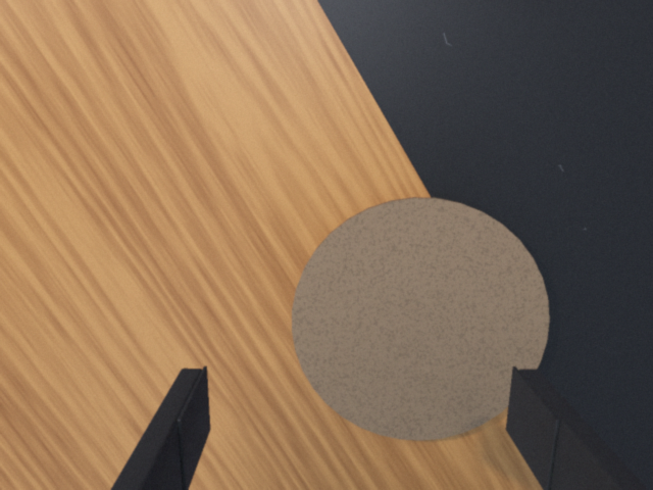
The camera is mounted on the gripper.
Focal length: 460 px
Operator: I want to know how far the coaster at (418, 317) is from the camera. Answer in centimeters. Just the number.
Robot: 17.7
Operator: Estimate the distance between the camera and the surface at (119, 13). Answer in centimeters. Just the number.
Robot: 16.6
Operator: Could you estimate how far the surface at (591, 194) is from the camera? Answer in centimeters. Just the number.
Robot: 17.0
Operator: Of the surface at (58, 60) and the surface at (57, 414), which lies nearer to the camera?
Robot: surface at (58, 60)
